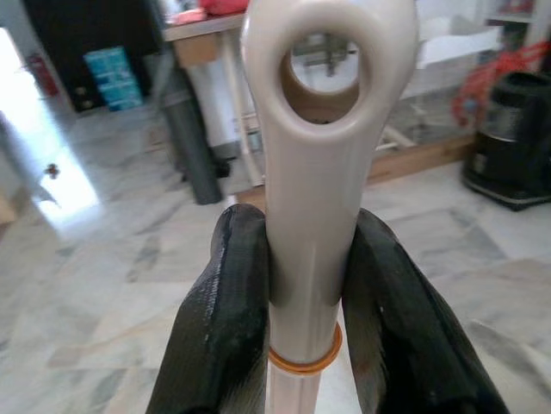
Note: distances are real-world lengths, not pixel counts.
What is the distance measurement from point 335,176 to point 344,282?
3.3cm

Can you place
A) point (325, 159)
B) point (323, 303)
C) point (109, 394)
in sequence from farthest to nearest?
point (109, 394) → point (323, 303) → point (325, 159)

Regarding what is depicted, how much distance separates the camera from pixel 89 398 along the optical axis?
35.19 inches

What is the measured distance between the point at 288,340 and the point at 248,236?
0.036m

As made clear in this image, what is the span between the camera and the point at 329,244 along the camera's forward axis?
75mm

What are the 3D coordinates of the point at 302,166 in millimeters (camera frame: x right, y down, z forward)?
(4, -7, 63)

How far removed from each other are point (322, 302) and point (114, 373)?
105.5 cm

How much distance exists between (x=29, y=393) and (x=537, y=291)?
1387mm

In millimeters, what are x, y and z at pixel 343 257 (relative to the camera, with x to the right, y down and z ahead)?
(14, 12, 79)

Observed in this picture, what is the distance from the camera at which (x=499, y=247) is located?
3.569ft

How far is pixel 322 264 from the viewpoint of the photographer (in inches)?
3.12

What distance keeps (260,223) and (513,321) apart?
1.050m

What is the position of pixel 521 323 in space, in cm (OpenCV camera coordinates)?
(61.5, 29.9, 89.3)

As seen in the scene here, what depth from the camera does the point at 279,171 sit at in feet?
0.215

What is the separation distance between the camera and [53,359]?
999 mm

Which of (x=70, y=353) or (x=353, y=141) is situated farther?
(x=70, y=353)

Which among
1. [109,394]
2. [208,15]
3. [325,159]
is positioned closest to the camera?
[325,159]

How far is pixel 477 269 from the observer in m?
1.030

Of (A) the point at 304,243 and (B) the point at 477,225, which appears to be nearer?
(A) the point at 304,243

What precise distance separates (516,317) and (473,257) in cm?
21.1

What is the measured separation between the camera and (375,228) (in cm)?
8.6

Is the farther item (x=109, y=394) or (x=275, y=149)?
(x=109, y=394)

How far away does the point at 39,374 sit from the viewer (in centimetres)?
96.5
